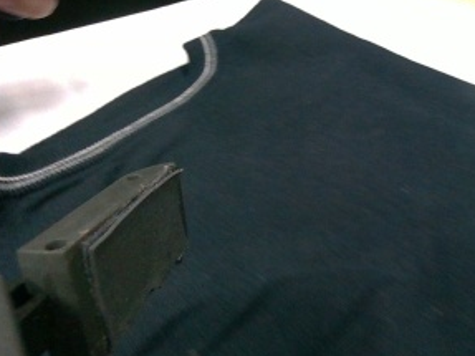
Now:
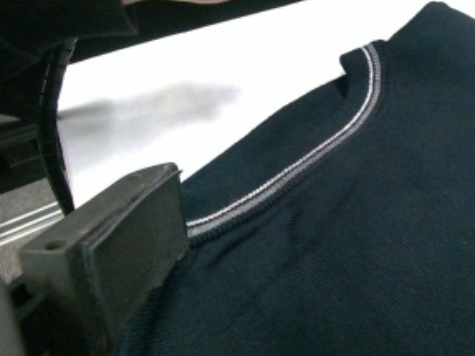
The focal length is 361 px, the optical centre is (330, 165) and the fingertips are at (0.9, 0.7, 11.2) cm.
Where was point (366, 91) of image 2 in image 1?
[201, 71]
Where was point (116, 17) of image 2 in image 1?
out of view
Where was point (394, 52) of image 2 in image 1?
[229, 38]
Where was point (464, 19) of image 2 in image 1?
[292, 10]
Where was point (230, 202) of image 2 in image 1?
[56, 161]
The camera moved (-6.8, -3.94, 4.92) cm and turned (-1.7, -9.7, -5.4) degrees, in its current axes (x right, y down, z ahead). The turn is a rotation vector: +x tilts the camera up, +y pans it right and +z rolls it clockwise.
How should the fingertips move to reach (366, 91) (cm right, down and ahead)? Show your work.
Same point in image 1: (201, 71)
Lens distortion: small
Without the rotation = (201, 71) rotated by (1.7, 9.7, 5.4) degrees = (275, 55)
Parallax in x = 275 - 366 = -91 px
Pixels from centre = 275 - 330 = -55 px
Depth = (focal length * move right - pixels from centre * move ahead) / parallax = (361 * (-6.8) - (-55) * 4.92) / (-91) = (-2454.8 - (-270.6)) / (-91) = -2184.2 / (-91) = 24.0 cm
Right of the camera = (x - centre x) * depth / focal length = (366 - 330) * 24.0 / 361 = 2.4 cm
Down from the camera = (y - centre y) * depth / focal length = (91 - 165) * 24.0 / 361 = -4.9 cm
Offset = (right, down, depth) - fingertips = (2.4, -4.9, 24.0) - (0.9, 0.7, 11.2) = (1.5, -5.6, 12.8) cm
If I closed now, would that point be between the fingertips? no
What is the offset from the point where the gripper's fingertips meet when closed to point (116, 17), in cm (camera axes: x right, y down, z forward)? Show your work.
Same point in image 1: out of view, so can't triangulate
Estimated depth: about 18.5 cm
Right of the camera: about -11.1 cm
Down from the camera: about -7.7 cm
Offset = (right, down, depth) - fingertips = (-11.1, -7.7, 18.5) - (0.9, 0.7, 11.2) = (-12.0, -8.4, 7.3) cm
If I closed now, would that point be between the fingertips? no
